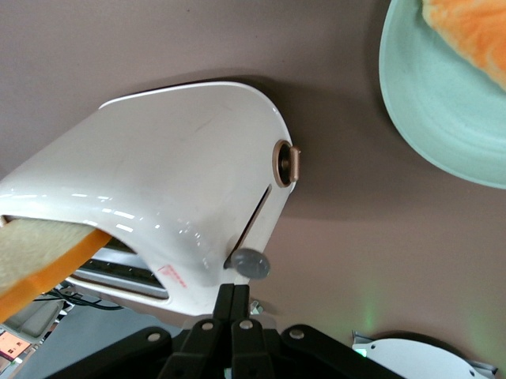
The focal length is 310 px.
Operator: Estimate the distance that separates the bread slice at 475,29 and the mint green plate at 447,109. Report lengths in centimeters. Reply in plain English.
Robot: roughly 6.9 cm
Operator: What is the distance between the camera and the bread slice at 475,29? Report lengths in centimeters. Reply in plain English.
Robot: I'd say 15.4 cm.
